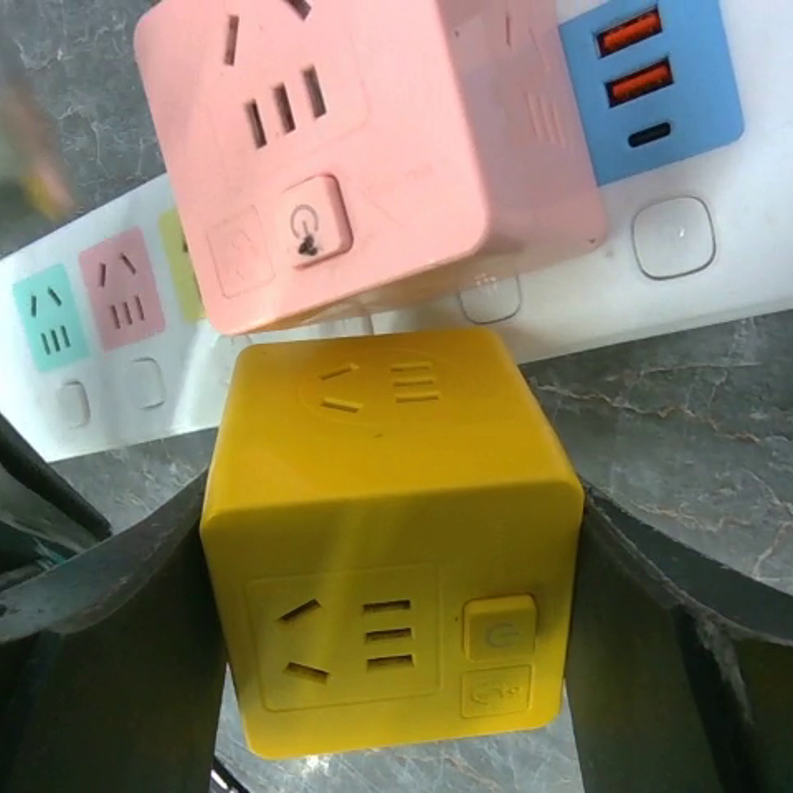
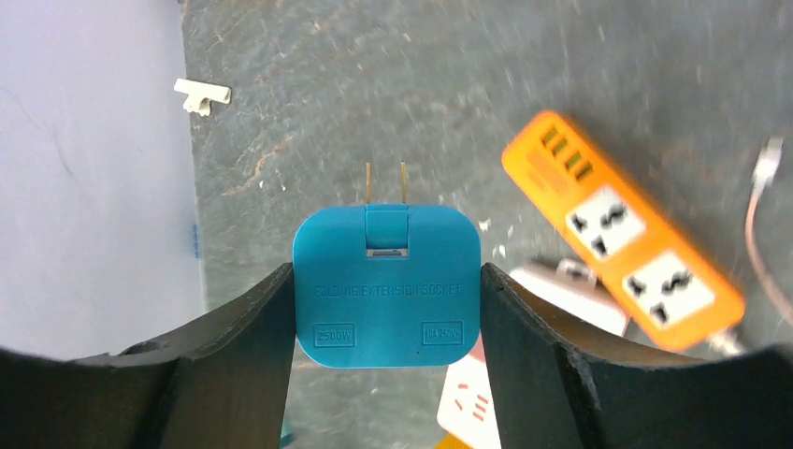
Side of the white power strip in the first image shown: right.
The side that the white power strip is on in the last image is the right.
